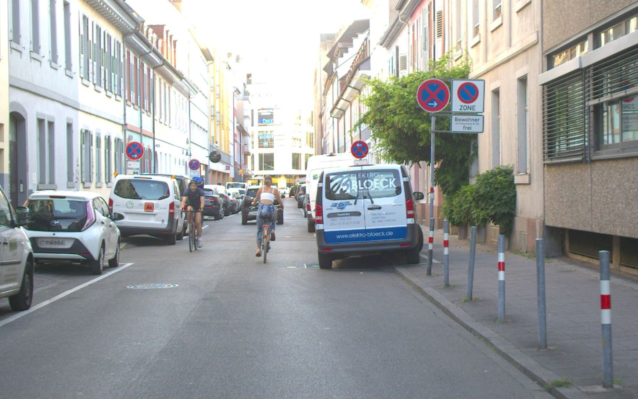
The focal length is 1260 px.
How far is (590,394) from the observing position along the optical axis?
28.6 ft

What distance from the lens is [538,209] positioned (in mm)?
24471

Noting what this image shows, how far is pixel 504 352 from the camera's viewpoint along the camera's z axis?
37.1ft

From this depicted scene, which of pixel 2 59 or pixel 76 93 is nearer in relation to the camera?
pixel 2 59

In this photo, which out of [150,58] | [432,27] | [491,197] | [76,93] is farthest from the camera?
[150,58]

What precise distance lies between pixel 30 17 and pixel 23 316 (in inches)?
768

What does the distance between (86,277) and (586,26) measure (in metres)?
9.08

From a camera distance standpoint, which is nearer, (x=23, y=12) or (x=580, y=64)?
(x=580, y=64)

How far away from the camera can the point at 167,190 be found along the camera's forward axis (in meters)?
34.2

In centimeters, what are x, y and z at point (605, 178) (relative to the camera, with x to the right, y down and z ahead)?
(431, -32, 1896)

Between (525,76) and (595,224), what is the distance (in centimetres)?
663

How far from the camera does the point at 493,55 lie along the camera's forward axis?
30377mm

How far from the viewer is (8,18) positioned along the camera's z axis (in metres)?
29.5

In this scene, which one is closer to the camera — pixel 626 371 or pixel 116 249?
pixel 626 371

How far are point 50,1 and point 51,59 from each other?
163 cm

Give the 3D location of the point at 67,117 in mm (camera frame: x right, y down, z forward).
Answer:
(-7467, -2424, 37377)

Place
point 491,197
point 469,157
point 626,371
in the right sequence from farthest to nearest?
point 469,157 > point 491,197 > point 626,371

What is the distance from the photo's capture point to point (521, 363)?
10.7m

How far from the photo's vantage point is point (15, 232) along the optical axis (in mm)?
14289

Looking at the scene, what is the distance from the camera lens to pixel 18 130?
30126mm

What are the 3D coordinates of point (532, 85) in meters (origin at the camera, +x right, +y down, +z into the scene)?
(4.28, -2.28, 25.32)

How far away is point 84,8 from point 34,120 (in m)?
8.65

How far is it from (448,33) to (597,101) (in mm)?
18924
